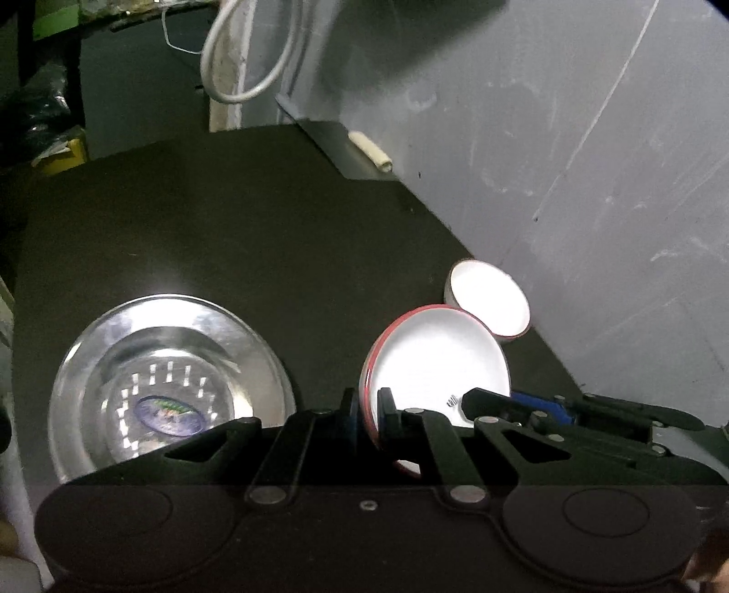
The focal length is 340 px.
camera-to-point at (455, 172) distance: 36.6 centimetres
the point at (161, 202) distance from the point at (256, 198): 10.8 centimetres
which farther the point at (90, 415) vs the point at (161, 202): The point at (161, 202)
